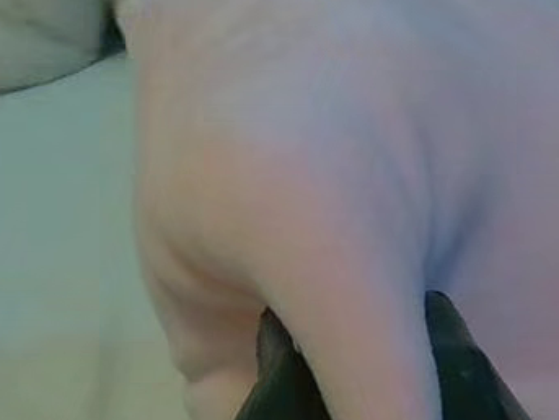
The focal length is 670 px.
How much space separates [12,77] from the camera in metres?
0.94

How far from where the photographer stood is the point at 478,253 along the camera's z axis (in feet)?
0.38

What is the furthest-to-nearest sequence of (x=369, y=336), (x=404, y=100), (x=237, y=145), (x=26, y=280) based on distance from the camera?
(x=26, y=280)
(x=404, y=100)
(x=237, y=145)
(x=369, y=336)

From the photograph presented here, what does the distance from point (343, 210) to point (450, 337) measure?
0.02m

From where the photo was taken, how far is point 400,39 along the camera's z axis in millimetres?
128

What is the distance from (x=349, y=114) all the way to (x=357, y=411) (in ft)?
0.17

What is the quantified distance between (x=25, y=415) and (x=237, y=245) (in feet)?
1.40

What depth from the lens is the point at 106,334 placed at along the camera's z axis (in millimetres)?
512

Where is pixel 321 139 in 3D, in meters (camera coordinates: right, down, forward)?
(0.006, -0.009, 0.089)

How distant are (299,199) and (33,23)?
0.94 meters

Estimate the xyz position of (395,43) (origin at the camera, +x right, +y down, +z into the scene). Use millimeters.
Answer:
(22, -31, 126)

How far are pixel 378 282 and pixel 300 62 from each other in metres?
0.06

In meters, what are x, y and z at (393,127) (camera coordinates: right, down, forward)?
(0.018, -0.013, 0.106)

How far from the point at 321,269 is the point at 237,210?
0.055ft

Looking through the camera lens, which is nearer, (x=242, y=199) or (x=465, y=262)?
(x=242, y=199)

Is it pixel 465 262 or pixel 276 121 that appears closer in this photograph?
pixel 276 121

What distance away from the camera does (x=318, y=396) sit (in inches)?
2.48

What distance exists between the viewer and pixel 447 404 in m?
0.06

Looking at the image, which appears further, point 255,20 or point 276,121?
point 255,20

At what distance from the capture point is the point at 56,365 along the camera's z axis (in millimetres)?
489

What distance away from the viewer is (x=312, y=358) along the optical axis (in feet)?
0.21

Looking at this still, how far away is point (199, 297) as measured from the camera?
0.11m

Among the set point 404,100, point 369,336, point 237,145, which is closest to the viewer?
point 369,336
